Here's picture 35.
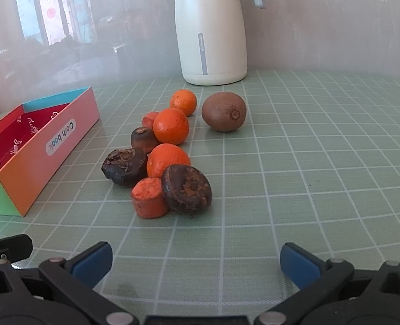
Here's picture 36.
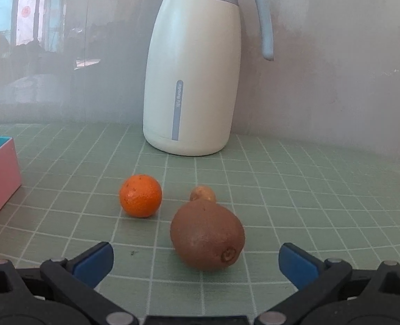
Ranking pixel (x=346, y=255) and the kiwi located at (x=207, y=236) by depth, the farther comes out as pixel (x=346, y=255).
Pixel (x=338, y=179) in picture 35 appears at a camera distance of 8.3 inches.
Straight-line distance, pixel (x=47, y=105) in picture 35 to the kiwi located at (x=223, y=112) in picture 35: 12.5 inches.
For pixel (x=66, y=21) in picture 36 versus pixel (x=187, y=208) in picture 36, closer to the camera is pixel (x=187, y=208) in picture 36.
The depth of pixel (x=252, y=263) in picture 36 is 7.5 inches.
